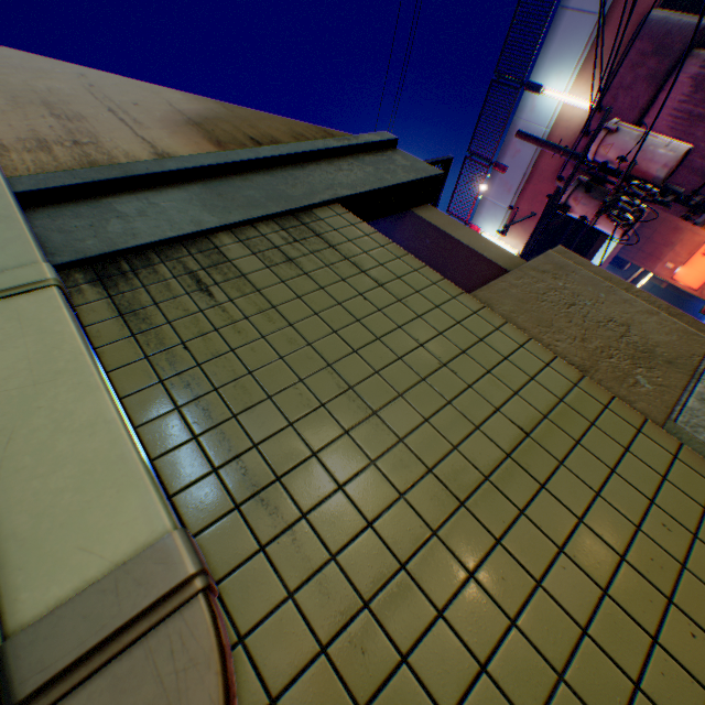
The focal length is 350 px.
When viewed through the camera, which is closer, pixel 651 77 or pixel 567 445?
pixel 567 445

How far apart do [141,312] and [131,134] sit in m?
2.10

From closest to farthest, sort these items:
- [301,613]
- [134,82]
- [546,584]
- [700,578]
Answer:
[301,613] → [546,584] → [700,578] → [134,82]

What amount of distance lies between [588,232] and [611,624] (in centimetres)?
1801

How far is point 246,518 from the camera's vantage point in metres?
1.01

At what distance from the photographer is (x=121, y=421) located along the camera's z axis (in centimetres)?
89

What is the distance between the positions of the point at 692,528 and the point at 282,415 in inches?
56.3

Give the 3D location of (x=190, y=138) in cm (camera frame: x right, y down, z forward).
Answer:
(-130, -172, 282)

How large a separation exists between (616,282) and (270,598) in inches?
103

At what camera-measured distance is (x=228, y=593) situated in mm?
889

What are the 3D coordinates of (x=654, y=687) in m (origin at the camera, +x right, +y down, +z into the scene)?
(0.75, 0.83, 0.88)

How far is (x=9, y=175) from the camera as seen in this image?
2.08 meters

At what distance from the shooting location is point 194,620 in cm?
65

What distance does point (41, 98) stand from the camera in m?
2.96

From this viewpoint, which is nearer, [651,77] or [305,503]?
[305,503]

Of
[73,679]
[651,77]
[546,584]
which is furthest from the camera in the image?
[651,77]

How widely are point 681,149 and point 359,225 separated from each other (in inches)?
341

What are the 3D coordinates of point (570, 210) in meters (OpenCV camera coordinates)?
(5.41, -3.52, 8.76)

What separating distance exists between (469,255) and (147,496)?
2.59 meters

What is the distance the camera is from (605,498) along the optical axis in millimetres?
1204

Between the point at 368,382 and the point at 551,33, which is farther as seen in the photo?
the point at 551,33

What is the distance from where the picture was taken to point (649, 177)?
293 inches

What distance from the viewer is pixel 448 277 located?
9.67 feet
